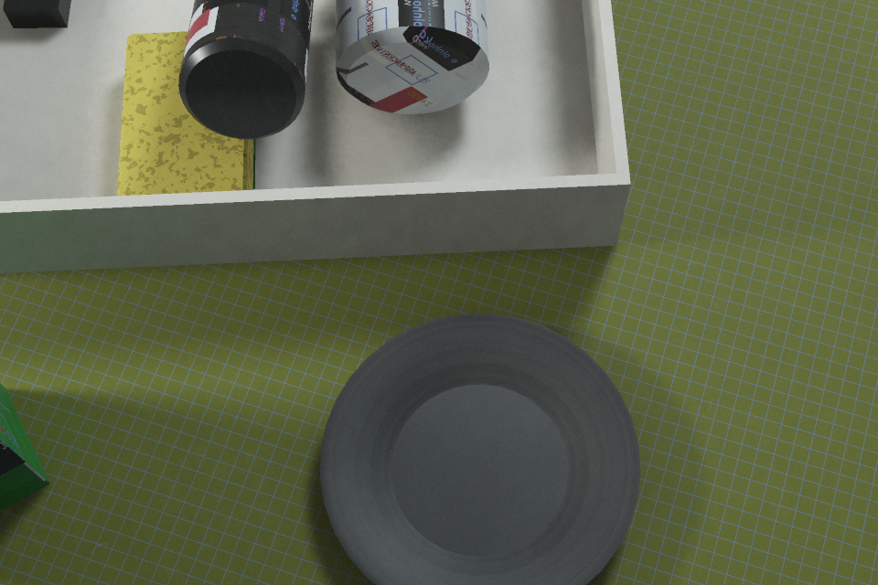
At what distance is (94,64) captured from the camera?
0.812 metres

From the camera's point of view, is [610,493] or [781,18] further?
[781,18]

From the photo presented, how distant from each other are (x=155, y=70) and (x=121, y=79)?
4.5cm

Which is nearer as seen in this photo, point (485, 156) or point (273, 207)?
point (273, 207)

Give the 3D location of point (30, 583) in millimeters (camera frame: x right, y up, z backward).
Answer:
(-215, -153, -688)

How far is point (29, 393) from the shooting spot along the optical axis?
730 millimetres

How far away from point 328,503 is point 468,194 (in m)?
0.178

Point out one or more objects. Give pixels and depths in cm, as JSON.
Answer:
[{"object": "plate", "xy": [480, 458], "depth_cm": 70.4}]

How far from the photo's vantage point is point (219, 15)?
68.3 cm

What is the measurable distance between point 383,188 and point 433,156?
3.79 inches

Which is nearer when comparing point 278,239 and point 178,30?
point 278,239

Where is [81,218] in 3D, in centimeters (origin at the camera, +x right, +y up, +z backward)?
(-19.1, 3.9, -70.1)

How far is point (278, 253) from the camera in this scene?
0.750 m

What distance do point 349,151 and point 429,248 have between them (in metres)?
0.083

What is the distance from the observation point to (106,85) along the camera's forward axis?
31.72 inches

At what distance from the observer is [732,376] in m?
0.723

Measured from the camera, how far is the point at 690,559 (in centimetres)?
68.4

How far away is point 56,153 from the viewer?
788mm
